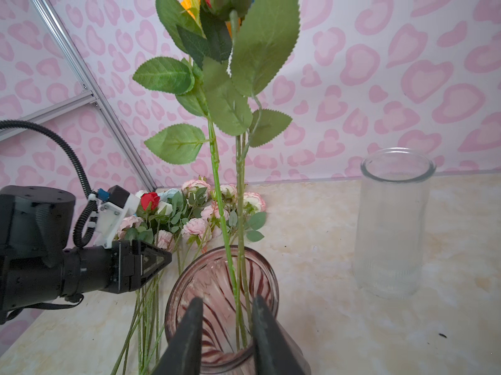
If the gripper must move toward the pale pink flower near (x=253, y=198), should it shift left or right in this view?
right

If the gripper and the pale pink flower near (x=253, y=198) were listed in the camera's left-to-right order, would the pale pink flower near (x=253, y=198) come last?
yes

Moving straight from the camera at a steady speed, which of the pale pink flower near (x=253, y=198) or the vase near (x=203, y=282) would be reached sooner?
the vase

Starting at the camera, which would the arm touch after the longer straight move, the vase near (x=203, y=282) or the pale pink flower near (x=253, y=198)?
the pale pink flower

